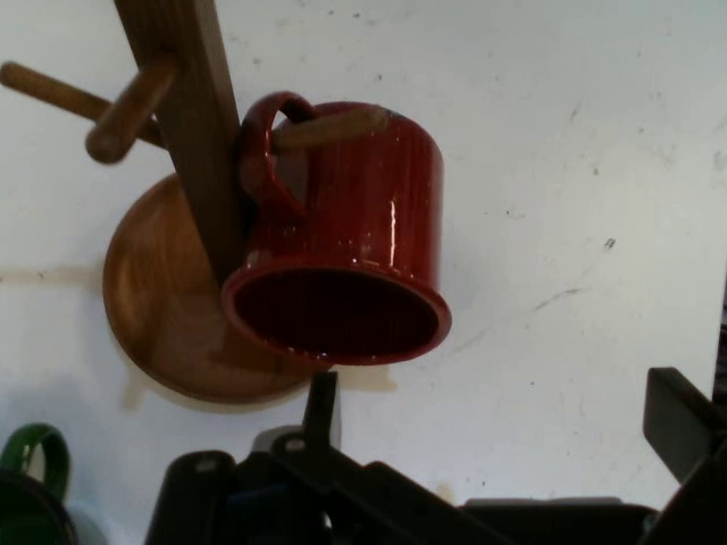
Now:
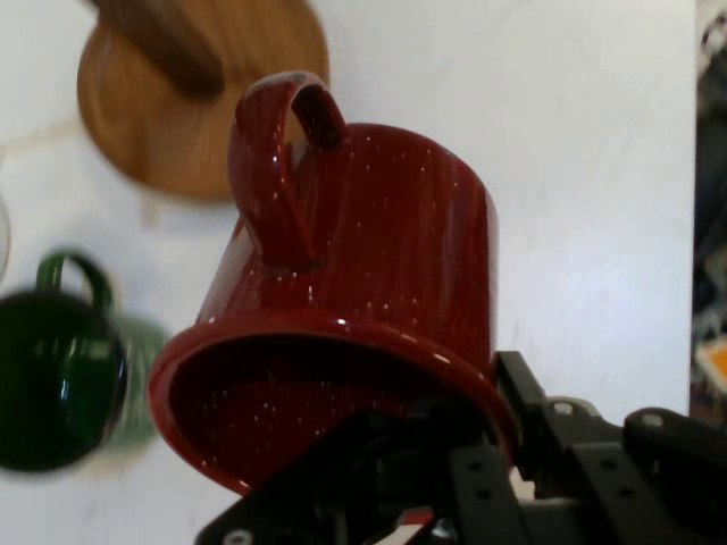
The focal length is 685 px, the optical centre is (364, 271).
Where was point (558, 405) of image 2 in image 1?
on the gripper
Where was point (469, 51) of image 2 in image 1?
[505, 331]
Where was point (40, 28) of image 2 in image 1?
[88, 171]
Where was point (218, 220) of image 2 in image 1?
[209, 422]
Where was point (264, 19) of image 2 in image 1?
hidden
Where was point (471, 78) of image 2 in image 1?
[502, 357]
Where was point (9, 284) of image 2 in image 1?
out of view
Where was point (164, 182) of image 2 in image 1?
[167, 365]
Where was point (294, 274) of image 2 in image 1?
moved
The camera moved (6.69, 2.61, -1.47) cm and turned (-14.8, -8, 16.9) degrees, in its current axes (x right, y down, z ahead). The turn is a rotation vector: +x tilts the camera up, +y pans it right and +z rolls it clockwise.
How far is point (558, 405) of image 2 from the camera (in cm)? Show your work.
Same point in image 1: it moves with the camera, so can't triangulate
Depth: about 14.1 cm
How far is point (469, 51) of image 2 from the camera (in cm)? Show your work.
Same point in image 1: (505, 331)
Lens distortion: small
Without the rotation = (505, 331) rotated by (14.8, 8, -16.9) degrees = (597, 92)
Disparity in x = 597 - 469 = 128 px
Pixels from centre = 597 - 364 = 233 px
Depth = (focal length * move right - pixels from centre * move ahead) / disparity = (685 * 6.69 - 233 * (-1.47)) / 128 = (4582.65 - (-342.51)) / 128 = 4925.16 / 128 = 38.5 cm
